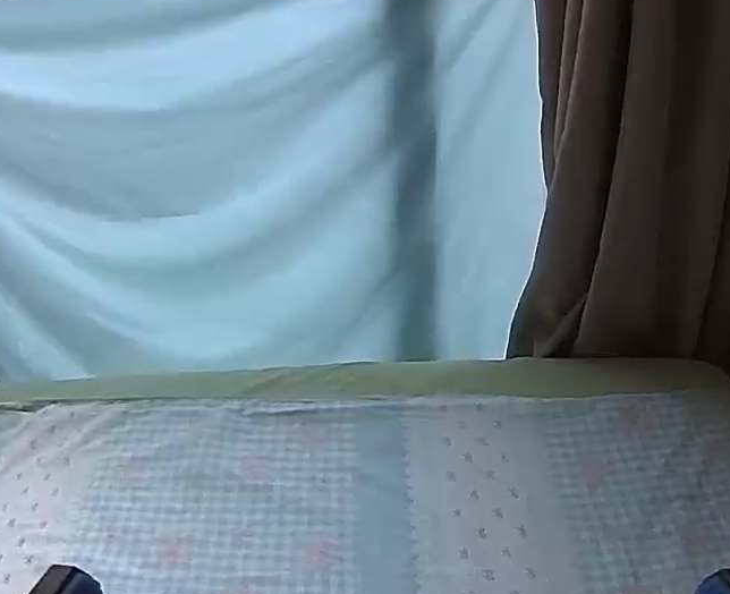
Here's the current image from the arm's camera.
**Question:** how far the point at <193, 0> from the point at <3, 329>
I need it in mm. Answer in JSON.
**Answer:** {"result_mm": 754}

**Question:** is the point at <193, 0> closer than 2500 mm to the camera
Answer in JSON.
**Answer:** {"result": true}

**Question:** The point at <3, 329> or the point at <350, 365>, which one's closer? Answer in JSON.
**Answer:** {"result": "point at <350, 365>"}

**Question:** Less than 1000 mm between the lens and the point at <345, 593>? Answer in JSON.
**Answer:** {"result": true}

**Question:** How far from the point at <350, 365> is the point at <528, 107> in mm? Answer in JSON.
**Answer:** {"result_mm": 499}

